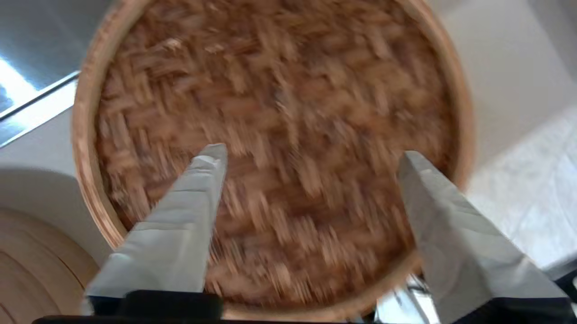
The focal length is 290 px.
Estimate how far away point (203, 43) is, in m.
0.203
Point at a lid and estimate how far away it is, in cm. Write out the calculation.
Position in the image: (288, 81)
Endpoints: (98, 154), (454, 154)
Span in the image = 454 - 98 = 356 px
Physical span ≈ 25.5 cm
Depth = focal length · physical span / span in the image = 290 · 25.5 / 356 = 20.8 cm
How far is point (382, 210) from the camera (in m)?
0.221
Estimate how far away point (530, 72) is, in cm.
33.5
